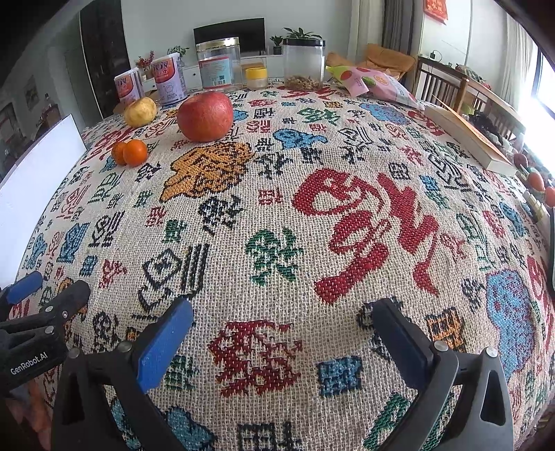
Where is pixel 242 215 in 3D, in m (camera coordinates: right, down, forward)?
(-0.027, -0.017, 0.149)

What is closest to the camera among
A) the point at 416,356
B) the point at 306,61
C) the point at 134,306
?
the point at 416,356

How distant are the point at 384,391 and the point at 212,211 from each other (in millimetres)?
161

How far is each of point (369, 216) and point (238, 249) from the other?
0.095m

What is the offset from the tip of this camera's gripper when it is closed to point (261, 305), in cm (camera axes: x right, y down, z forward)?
(-1.2, -0.1, -1.9)

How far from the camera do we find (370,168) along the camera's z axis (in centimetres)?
18.0

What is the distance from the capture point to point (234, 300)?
0.366ft

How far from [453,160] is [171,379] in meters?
0.374

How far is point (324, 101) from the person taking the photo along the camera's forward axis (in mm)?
305

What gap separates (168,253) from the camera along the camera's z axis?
130 millimetres

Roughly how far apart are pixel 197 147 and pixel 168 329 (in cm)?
19.8

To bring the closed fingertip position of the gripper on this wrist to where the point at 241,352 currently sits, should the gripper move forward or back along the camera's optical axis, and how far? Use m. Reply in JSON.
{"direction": "back", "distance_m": 0.035}

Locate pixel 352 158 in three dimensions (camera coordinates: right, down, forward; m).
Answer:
(0.067, -0.075, 0.181)

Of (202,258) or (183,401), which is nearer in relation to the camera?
(183,401)

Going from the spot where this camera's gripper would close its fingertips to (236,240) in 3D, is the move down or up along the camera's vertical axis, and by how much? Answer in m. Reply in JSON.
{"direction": "up", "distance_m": 0.035}

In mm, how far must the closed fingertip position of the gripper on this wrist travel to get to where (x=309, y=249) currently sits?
34

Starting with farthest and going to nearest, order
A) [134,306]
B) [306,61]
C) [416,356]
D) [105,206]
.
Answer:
[306,61] → [105,206] → [134,306] → [416,356]

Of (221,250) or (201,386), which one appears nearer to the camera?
(201,386)

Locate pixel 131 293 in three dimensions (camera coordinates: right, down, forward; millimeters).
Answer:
(-97, 36, 112)

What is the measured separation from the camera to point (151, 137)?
0.812ft

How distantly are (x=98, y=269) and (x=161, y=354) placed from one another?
0.109 meters

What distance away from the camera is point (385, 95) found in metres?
0.315

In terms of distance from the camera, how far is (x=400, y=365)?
0.222ft

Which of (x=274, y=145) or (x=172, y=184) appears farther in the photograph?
(x=274, y=145)

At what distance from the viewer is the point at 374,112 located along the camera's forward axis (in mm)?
284

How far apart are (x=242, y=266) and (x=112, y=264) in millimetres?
105

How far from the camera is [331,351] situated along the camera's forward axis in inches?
3.73
